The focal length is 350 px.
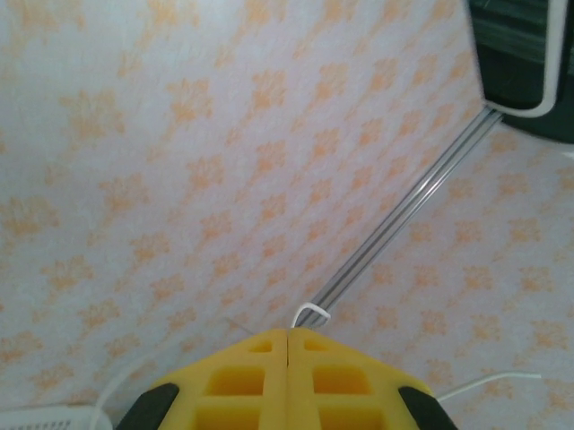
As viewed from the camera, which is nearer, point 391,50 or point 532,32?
point 391,50

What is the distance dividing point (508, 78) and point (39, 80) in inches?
130.24

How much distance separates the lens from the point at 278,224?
579 mm

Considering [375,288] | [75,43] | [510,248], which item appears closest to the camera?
[75,43]

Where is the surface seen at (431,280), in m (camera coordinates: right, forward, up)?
(0.309, 0.727, -0.135)

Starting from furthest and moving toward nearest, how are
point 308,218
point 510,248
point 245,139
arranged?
1. point 510,248
2. point 308,218
3. point 245,139

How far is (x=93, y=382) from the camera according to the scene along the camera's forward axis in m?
0.554

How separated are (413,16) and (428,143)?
0.282 meters

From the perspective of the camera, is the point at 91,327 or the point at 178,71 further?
the point at 91,327

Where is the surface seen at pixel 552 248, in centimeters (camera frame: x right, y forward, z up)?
(48.5, 62.6, -5.9)

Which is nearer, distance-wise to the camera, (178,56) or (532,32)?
(178,56)

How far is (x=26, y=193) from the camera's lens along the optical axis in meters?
0.326

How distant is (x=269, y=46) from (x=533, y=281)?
0.611 meters

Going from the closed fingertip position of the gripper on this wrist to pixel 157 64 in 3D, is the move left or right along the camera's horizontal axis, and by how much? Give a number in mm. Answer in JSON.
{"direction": "left", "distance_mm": 116}

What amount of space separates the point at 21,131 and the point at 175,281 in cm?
28.8

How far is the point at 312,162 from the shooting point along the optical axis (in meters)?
0.532

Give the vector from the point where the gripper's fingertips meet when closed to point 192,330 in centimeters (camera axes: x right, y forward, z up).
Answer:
(-16.1, 53.0, -16.8)

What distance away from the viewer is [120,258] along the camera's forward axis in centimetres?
43.5

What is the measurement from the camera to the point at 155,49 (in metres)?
0.314

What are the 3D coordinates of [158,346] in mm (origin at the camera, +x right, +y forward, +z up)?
(-211, 595, -221)

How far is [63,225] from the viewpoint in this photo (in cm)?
36.7

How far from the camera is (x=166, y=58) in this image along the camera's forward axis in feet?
1.064

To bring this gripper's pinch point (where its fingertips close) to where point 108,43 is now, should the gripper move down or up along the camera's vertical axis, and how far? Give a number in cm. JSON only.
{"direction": "up", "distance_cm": 17.8}

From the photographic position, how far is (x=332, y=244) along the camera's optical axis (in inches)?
28.36

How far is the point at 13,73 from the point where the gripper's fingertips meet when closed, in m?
0.307

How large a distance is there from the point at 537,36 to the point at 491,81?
397 mm

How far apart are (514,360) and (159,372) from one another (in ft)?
2.097
